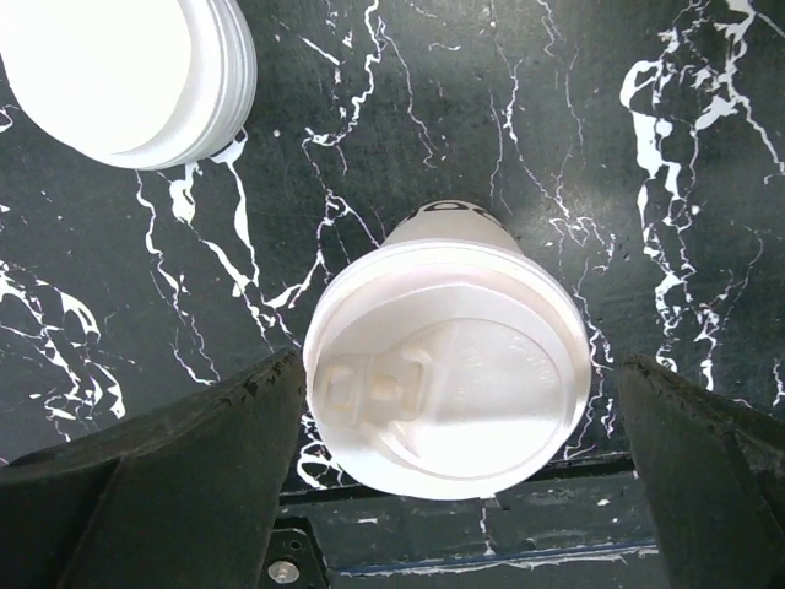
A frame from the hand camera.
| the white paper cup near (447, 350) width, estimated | 84 mm |
